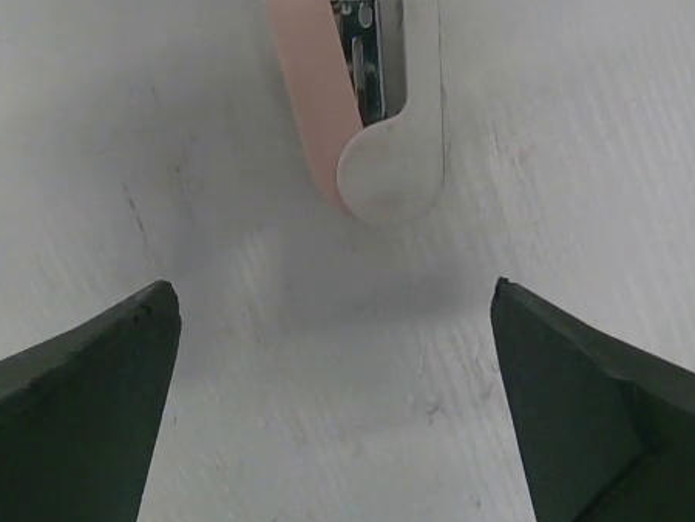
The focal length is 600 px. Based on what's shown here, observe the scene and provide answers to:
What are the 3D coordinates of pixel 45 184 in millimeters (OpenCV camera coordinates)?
(-87, -22, 171)

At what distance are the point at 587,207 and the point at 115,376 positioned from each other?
135 mm

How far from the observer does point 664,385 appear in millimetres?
85

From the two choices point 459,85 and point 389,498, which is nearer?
point 459,85

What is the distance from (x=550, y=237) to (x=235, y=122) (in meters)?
0.097

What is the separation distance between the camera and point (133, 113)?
6.55 inches

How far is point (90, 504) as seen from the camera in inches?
3.91

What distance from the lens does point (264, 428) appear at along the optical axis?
0.624 ft

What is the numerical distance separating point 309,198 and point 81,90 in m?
0.071

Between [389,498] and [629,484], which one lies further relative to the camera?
[389,498]

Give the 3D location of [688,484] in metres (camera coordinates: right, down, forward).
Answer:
(0.038, 0.025, 0.069)

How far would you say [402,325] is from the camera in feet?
0.599

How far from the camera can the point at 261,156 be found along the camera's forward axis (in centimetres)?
17.0

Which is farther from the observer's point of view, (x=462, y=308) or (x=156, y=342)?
(x=462, y=308)

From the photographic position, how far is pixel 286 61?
0.463ft

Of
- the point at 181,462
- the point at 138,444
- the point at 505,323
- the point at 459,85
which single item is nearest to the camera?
the point at 138,444

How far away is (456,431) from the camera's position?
19.1cm

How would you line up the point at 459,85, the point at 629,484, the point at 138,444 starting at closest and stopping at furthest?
the point at 629,484, the point at 138,444, the point at 459,85

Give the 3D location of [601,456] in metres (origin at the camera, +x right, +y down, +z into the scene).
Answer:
(0.038, 0.029, 0.092)

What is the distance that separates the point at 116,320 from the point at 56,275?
0.078 m

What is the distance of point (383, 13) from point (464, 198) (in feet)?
0.185

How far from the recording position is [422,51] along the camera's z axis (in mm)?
139
